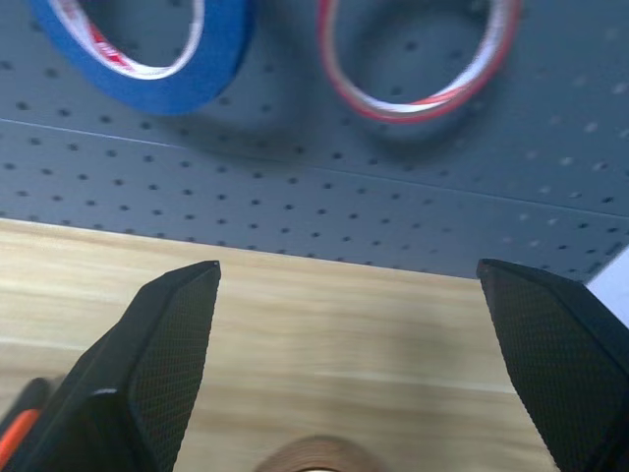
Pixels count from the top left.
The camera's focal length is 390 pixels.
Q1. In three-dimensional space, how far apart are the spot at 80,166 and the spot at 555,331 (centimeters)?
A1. distance from the spot at 80,166 to the spot at 555,331 is roughly 28.2 centimeters

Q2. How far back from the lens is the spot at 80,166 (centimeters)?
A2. Measured from the camera, the spot at 80,166 is 25.9 centimeters away.

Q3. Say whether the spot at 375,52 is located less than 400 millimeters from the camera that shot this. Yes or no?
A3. Yes.

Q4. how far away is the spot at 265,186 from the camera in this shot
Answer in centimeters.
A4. The camera sees the spot at 265,186 at a depth of 26.7 centimeters.

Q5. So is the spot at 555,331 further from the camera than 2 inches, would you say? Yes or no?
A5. Yes.

